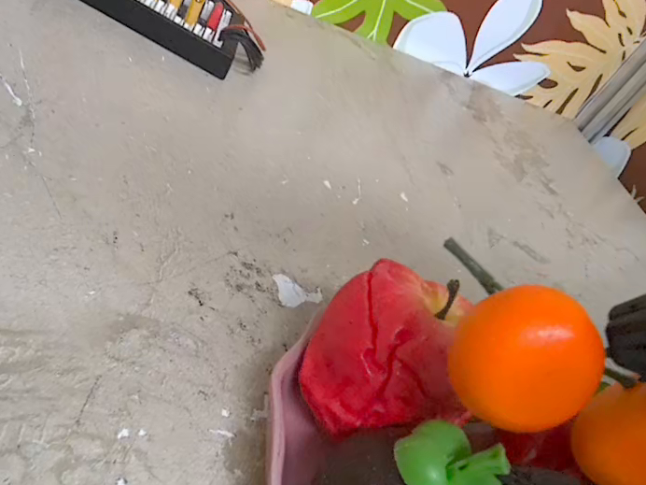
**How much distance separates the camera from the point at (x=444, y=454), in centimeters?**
20.0 centimeters

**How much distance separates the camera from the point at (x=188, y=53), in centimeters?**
42.8 centimeters

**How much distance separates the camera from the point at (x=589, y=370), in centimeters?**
18.2 centimeters

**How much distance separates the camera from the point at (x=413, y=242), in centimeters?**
43.0 centimeters

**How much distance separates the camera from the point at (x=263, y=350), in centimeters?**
29.1 centimeters

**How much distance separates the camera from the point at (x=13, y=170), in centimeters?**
28.2 centimeters

